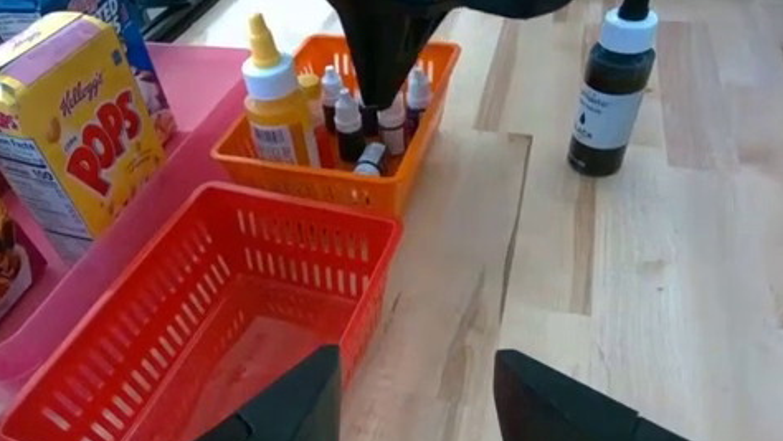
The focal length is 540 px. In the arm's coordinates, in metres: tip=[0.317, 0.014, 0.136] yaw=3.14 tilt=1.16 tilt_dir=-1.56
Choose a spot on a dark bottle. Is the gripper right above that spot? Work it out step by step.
Dark bottle: pixel (610, 88)
Spot straight below the gripper: below the picture
Error right in the picture ≈ 0.126 m
Error up in the picture ≈ 0.227 m
Picture right, in the arm's axes = (cos(yaw), sin(yaw)) = (cos(3.14), sin(3.14)) = (-1.000, 0.002)
Picture up, in the arm's axes = (-sin(yaw), cos(yaw)) = (-0.002, -1.000)
Move = error right · picture right + error up · picture up = 0.126 · (-1.000, 0.002) + 0.227 · (-0.002, -1.000) = (-0.126, -0.227) m
Target = tip + move = (0.317, 0.014) + (-0.126, -0.227) = (0.191, -0.213) m
Length of the move = √((-0.126)² + (-0.227)²) = 0.260 m
Lined up (within 0.02 m)? 0.260 ≥ 0.02, so no
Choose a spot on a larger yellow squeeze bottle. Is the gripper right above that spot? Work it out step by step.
Larger yellow squeeze bottle: pixel (270, 101)
Spot straight below the gripper: below the picture
Error right in the picture ≈ -0.063 m
Error up in the picture ≈ 0.200 m
Picture right, in the arm's axes = (cos(yaw), sin(yaw)) = (cos(3.14), sin(3.14)) = (-1.000, 0.002)
Picture up, in the arm's axes = (-sin(yaw), cos(yaw)) = (-0.002, -1.000)
Move = error right · picture right + error up · picture up = -0.063 · (-1.000, 0.002) + 0.200 · (-0.002, -1.000) = (0.063, -0.200) m
Target = tip + move = (0.317, 0.014) + (0.063, -0.200) = (0.380, -0.186) m
Length of the move = √(0.063² + (-0.200)²) = 0.210 m
Lined up (within 0.02 m)? 0.210 ≥ 0.02, so no
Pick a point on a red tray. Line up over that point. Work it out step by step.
Red tray: pixel (208, 346)
Spot straight below the gripper: below the picture
Error right in the picture ≈ -0.100 m
Error up in the picture ≈ 0.112 m
Picture right, in the arm's axes = (cos(yaw), sin(yaw)) = (cos(3.14), sin(3.14)) = (-1.000, 0.002)
Picture up, in the arm's axes = (-sin(yaw), cos(yaw)) = (-0.002, -1.000)
Move = error right · picture right + error up · picture up = -0.100 · (-1.000, 0.002) + 0.112 · (-0.002, -1.000) = (0.100, -0.112) m
Target = tip + move = (0.317, 0.014) + (0.100, -0.112) = (0.417, -0.098) m
Length of the move = √(0.100² + (-0.112)²) = 0.150 m
Lined up already (within 0.02 m)? 0.150 ≥ 0.02, so no
